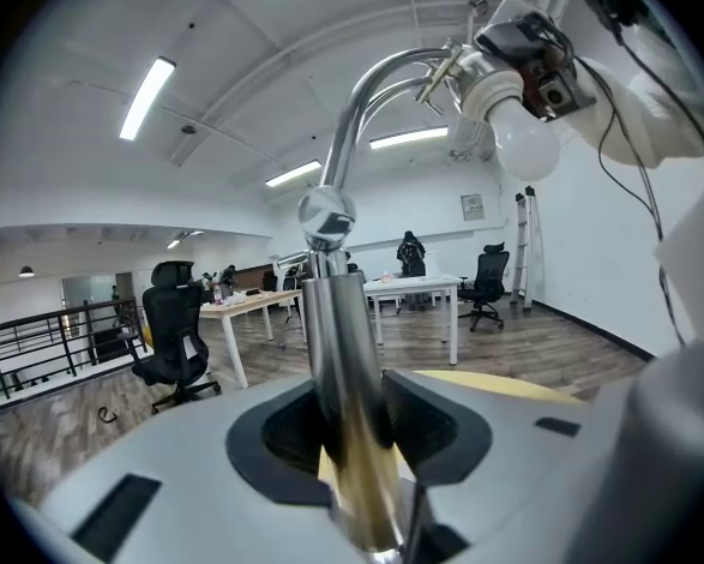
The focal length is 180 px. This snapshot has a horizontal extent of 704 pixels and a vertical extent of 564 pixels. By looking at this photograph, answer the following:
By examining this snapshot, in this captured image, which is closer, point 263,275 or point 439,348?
point 439,348

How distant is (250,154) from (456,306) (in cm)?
408.5

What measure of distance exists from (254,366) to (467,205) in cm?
450.8

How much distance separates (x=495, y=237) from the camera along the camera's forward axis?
3095 millimetres

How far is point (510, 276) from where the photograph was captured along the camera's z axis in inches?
115.47

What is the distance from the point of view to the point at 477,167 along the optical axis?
2.97 meters

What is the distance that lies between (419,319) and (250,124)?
13.621ft

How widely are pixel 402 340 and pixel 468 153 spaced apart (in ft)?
12.28

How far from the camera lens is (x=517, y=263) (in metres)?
2.45

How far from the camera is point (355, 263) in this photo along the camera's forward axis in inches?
165.36

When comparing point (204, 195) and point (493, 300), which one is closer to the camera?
point (493, 300)

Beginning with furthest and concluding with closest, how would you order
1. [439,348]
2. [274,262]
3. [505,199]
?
[274,262]
[505,199]
[439,348]

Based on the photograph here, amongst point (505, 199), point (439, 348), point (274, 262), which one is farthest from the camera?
point (274, 262)

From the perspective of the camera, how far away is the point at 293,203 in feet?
14.51

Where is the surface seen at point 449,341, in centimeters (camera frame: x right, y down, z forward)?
(110.8, 68.2, 186.9)

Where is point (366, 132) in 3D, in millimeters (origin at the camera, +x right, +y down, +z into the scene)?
(240, -2596, 2610)

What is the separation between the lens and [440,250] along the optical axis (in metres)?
3.55

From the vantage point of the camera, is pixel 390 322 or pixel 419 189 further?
pixel 419 189

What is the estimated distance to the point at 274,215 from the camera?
469.4 centimetres

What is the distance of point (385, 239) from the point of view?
3.85m

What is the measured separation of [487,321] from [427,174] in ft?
10.17

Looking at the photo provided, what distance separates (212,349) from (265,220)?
136.85 inches

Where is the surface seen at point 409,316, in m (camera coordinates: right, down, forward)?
(0.987, 0.590, 2.997)
